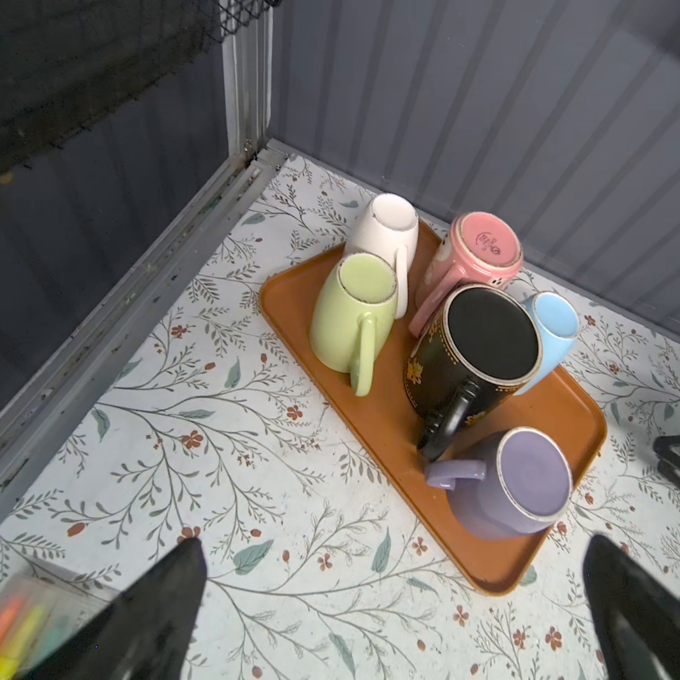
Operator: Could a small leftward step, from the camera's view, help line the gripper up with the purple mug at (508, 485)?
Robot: No
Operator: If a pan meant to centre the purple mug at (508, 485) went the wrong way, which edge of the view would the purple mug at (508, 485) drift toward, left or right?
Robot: Right
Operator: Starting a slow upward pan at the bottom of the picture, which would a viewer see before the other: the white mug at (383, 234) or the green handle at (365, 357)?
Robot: The green handle
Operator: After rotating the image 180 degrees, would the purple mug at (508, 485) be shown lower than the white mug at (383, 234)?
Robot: No
